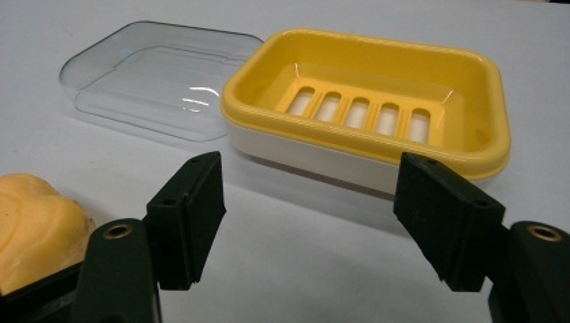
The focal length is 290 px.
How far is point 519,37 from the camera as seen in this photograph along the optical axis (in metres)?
0.246

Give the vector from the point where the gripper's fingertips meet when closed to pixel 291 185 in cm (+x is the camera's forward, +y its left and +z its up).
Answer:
(3.8, 0.5, -0.6)

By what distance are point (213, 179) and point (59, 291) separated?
0.043 m

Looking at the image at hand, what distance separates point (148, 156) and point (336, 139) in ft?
0.361

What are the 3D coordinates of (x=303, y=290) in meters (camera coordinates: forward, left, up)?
(0.116, -0.007, -0.051)

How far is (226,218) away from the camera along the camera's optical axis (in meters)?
0.138

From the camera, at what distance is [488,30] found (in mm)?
257

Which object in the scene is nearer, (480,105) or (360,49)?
(480,105)

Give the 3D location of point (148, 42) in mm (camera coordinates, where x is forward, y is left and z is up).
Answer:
(264, 123, 108)

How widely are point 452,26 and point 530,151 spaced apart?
15.6cm

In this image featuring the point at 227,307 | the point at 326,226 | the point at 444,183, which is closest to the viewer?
the point at 444,183

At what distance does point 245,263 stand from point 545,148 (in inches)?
6.82

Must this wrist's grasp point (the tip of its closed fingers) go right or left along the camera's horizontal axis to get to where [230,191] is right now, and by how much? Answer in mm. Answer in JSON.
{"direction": "left", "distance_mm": 36}

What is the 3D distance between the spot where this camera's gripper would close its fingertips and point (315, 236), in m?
0.033

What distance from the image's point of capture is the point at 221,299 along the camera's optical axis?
115mm

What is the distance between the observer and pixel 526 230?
6.3 centimetres

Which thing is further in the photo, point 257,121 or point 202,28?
point 202,28

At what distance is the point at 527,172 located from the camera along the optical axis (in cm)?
15.1

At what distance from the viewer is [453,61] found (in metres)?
0.162

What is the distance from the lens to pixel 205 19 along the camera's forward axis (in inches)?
11.55

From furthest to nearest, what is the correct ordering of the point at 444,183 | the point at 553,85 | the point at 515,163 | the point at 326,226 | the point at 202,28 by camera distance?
the point at 202,28
the point at 553,85
the point at 515,163
the point at 326,226
the point at 444,183

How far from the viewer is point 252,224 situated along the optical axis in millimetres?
136

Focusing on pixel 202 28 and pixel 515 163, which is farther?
pixel 202 28

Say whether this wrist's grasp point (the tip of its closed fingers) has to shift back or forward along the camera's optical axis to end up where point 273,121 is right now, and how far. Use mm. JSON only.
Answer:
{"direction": "forward", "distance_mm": 19}

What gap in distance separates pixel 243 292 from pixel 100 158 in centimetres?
11.8

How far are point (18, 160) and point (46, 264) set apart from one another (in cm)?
10.8

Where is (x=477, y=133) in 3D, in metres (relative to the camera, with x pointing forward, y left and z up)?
(0.133, -0.088, 0.012)
